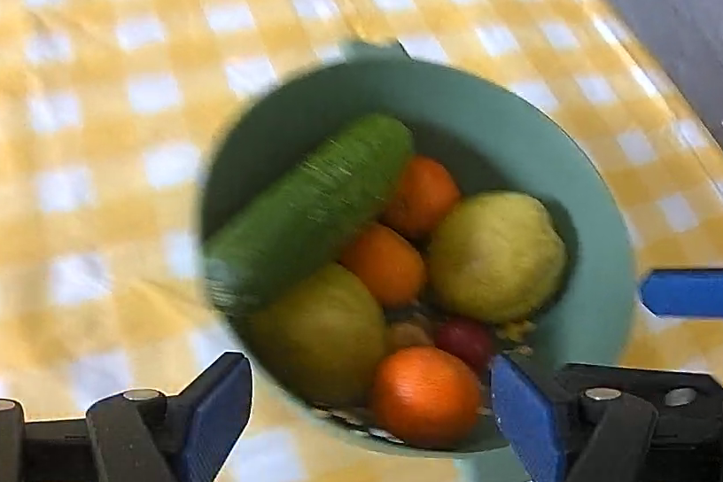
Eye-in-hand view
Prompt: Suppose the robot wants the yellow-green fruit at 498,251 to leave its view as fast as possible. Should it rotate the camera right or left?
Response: left

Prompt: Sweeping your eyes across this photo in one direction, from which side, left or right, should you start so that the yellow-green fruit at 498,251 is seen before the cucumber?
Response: right

